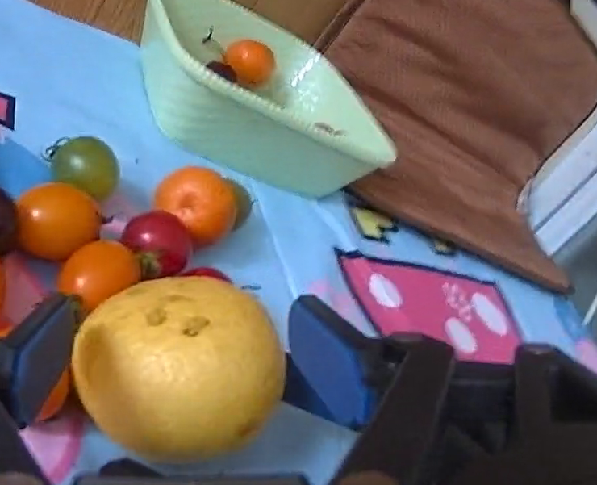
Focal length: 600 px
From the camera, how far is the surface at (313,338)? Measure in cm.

13.9 cm

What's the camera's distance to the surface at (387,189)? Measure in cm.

46.6 cm

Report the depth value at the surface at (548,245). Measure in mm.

756 mm

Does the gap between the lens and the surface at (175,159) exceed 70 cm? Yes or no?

no

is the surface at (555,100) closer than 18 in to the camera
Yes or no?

no

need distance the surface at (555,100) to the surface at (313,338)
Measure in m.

0.601 m

